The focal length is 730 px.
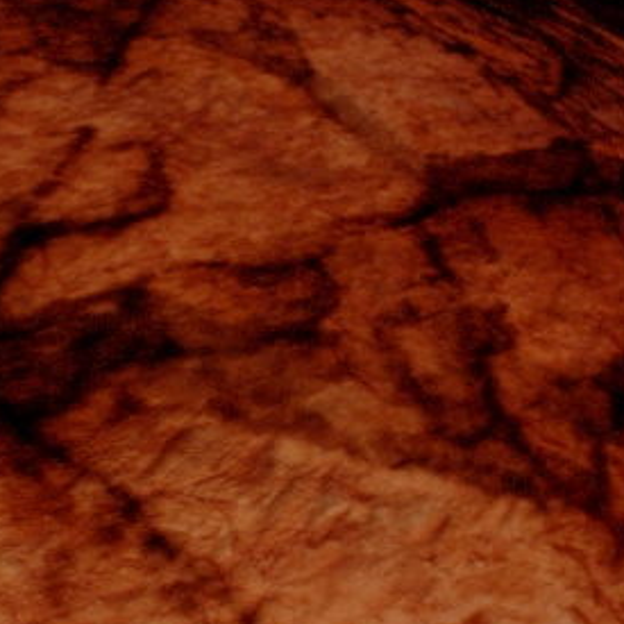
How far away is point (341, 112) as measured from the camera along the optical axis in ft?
9.87

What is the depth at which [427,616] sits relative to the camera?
5.59ft

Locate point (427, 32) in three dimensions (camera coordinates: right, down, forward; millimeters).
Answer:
(574, -1365, 3722)

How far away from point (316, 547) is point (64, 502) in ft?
2.07

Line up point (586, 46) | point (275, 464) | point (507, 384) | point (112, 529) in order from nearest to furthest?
point (112, 529)
point (275, 464)
point (507, 384)
point (586, 46)

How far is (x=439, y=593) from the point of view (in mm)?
1742

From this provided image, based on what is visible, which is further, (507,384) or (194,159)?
(194,159)

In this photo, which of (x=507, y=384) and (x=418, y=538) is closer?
(x=418, y=538)

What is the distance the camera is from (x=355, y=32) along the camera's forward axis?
354cm

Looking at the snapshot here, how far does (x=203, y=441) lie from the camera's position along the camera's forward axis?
1901mm

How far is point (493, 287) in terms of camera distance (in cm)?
247

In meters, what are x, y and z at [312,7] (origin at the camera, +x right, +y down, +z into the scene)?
(0.00, -1.45, 3.63)

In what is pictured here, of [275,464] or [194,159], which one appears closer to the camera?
[275,464]

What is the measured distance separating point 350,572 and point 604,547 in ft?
2.30

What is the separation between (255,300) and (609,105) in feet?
8.44

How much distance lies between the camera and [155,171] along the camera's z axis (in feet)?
8.59

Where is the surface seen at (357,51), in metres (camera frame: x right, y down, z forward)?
(0.21, -1.17, 3.41)

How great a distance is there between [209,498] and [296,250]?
947mm

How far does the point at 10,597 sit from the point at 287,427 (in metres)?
0.79

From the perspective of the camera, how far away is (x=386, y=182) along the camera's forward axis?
107 inches

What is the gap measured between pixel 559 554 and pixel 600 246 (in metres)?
1.34

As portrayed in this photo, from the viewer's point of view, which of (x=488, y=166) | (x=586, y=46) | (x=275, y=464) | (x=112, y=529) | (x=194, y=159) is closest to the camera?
(x=112, y=529)

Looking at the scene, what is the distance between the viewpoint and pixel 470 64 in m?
3.59
